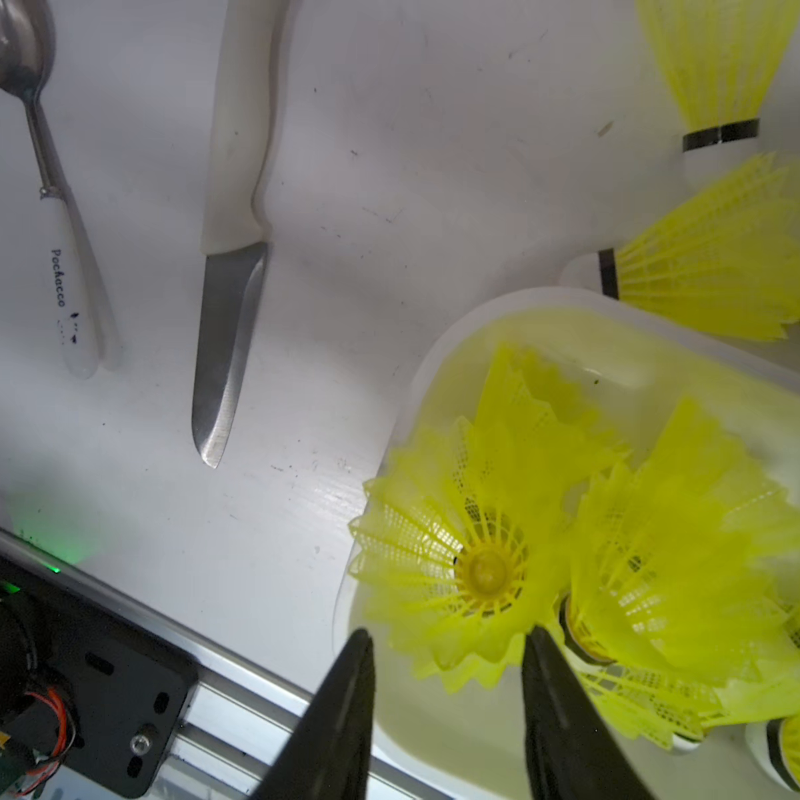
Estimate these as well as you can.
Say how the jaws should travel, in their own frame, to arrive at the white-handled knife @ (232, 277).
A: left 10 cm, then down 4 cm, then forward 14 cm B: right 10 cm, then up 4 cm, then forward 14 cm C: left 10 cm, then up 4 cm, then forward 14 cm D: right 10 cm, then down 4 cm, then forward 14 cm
C

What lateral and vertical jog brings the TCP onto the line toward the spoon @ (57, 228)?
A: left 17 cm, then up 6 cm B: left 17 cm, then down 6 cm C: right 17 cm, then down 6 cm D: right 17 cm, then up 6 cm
A

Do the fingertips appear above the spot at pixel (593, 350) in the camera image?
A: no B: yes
A

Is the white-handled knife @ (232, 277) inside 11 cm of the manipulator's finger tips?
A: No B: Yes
A

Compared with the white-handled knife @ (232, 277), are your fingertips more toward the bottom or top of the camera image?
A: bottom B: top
A

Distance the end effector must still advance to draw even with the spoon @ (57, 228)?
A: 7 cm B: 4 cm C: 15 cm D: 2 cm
C

